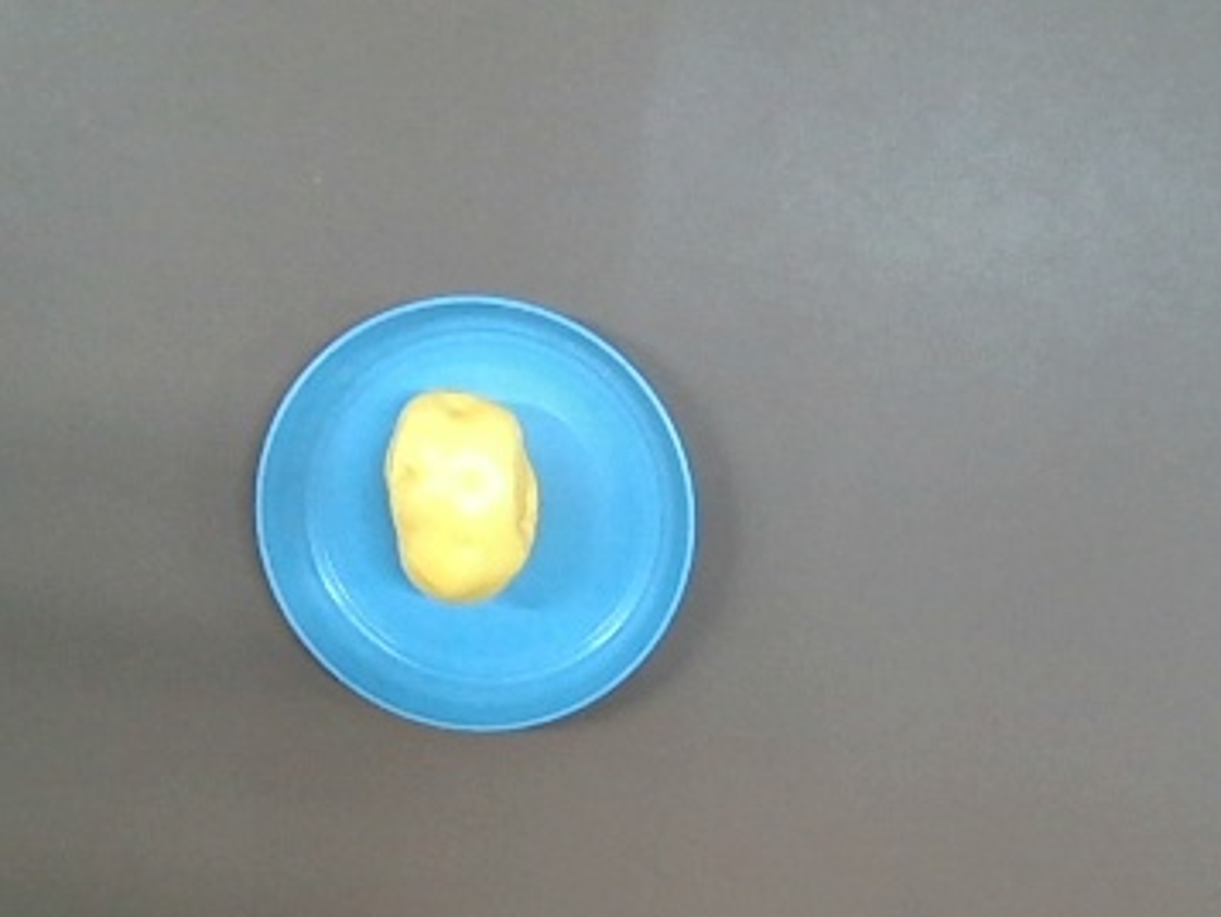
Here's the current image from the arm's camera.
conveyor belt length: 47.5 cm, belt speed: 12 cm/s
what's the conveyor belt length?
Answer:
47.5 cm
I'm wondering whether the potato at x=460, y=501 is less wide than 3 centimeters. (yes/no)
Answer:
no
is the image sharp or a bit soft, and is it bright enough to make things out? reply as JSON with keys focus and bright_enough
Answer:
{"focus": "a bit soft", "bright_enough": true}
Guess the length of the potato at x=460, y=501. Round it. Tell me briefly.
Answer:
Approximately 9 centimeters.
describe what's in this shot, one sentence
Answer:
A yellow potato-like object sits on a round blue plate on a plain grey-brown surface.
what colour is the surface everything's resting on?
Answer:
greyish brown
